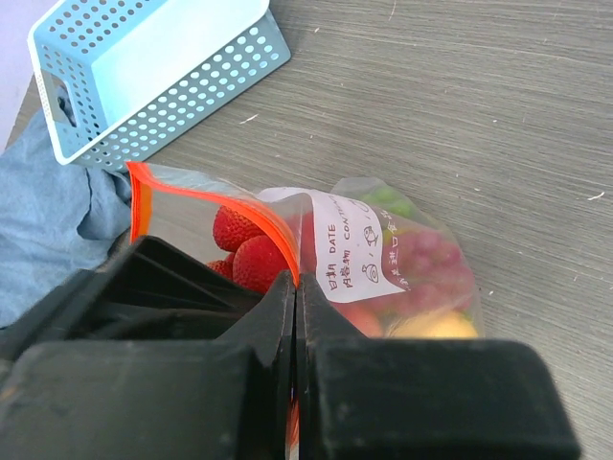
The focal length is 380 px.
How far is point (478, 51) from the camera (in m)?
0.348
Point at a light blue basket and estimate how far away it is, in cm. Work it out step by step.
Location: (146, 67)
Opposite edges: (38, 85), (251, 85)
Size in the image = 251 - 38 = 213 px
True size ≈ 26.1 cm
Distance = focal length × true size / size in the image = 380 × 26.1 / 213 = 46.6 cm
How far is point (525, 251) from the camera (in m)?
0.314
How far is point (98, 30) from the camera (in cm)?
50.1
